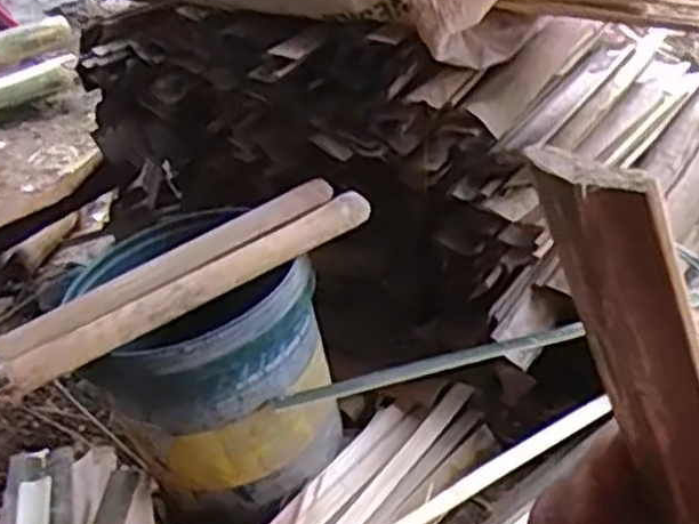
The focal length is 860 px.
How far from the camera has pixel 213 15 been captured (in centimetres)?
146.5

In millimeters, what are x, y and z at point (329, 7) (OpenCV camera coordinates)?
(-30, -380, 1274)

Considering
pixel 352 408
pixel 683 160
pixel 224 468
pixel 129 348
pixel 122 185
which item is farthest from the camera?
pixel 122 185

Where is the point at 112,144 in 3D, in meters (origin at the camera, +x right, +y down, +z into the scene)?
(-0.435, -0.216, 1.570)

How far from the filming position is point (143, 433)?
3.307 feet

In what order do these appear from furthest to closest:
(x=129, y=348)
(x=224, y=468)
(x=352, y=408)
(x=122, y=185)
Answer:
(x=122, y=185) > (x=352, y=408) > (x=224, y=468) > (x=129, y=348)

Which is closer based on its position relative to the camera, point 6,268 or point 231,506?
point 231,506

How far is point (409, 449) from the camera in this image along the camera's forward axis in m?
1.15

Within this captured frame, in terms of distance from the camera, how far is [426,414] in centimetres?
120.3

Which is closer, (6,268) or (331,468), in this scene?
(331,468)

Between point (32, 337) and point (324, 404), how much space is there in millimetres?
349

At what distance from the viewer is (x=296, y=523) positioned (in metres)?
1.02

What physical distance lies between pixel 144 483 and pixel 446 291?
0.54 meters

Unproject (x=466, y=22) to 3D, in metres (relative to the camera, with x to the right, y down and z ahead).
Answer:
(0.161, -0.330, 1.175)

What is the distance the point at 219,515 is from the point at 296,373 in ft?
0.67

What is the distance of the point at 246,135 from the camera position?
1.33 metres

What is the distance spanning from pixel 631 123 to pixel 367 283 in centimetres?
48.4

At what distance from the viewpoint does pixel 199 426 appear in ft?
3.30

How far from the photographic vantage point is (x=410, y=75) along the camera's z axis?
1232 millimetres

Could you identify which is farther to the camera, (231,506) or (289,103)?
(289,103)

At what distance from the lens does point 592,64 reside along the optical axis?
1435 millimetres

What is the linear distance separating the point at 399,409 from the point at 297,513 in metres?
0.25

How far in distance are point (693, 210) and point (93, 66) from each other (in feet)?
3.33
